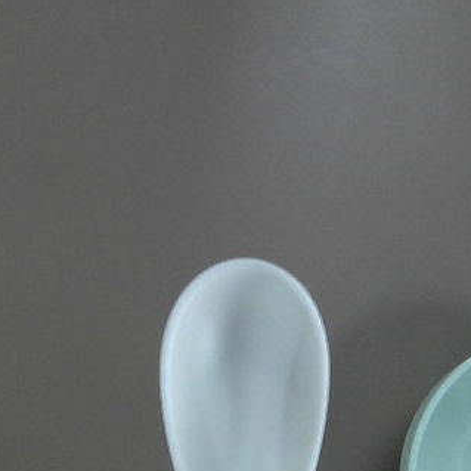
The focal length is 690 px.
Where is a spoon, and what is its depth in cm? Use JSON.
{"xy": [270, 334], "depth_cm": 23.5}
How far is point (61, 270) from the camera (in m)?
0.344
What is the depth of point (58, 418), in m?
0.335
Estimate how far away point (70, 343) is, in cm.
34.0
